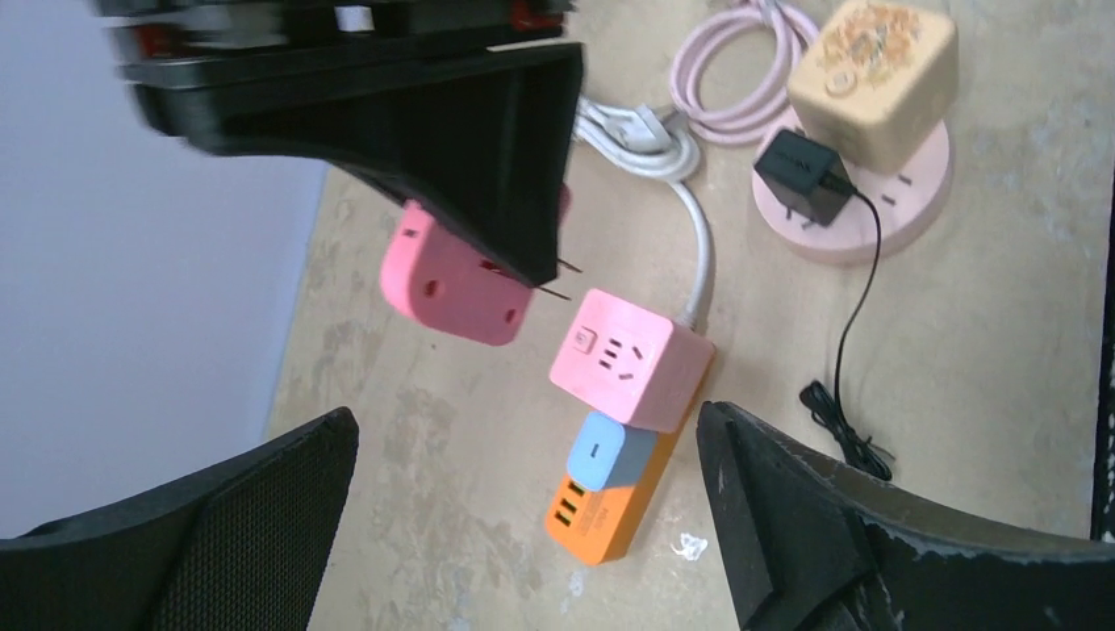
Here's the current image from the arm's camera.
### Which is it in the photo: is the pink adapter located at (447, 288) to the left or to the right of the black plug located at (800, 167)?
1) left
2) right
1) left

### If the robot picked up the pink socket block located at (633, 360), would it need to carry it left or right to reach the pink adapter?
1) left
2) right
1) left

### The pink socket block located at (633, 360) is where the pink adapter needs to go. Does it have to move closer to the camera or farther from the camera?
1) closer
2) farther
2) farther

